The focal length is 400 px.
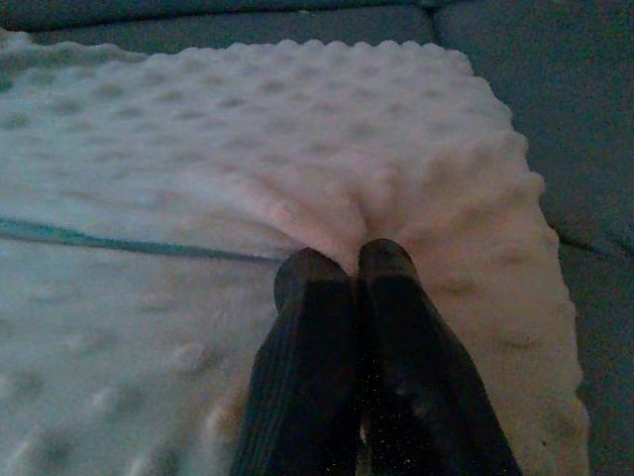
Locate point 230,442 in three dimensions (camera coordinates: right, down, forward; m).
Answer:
(-0.016, 0.038, 0.074)

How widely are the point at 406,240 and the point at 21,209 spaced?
10.8 cm

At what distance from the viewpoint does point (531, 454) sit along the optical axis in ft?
0.26

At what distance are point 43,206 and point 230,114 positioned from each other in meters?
0.07

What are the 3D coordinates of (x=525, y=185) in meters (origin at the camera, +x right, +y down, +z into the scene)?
(0.068, -0.016, 0.131)

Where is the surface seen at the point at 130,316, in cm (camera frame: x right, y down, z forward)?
(-4.3, 1.9, 9.3)

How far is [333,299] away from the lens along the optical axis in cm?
6.9

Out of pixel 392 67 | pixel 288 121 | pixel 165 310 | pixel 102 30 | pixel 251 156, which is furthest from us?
pixel 102 30

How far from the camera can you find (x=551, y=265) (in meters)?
0.12

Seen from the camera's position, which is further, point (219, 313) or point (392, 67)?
point (392, 67)

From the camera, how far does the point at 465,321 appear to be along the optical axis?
3.92 inches

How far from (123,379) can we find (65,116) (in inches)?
5.03

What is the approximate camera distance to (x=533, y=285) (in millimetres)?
108

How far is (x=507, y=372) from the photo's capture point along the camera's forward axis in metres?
0.09

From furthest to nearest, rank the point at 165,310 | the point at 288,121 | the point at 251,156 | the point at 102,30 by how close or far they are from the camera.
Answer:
the point at 102,30 → the point at 288,121 → the point at 251,156 → the point at 165,310

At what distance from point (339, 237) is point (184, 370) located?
0.142 ft

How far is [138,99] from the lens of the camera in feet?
0.57

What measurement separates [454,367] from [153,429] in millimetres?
56

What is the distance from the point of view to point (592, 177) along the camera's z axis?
0.718ft

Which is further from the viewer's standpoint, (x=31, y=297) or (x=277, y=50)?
(x=277, y=50)

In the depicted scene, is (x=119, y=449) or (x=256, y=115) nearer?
(x=119, y=449)

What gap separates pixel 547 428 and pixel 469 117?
11.3cm

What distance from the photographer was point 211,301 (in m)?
0.10
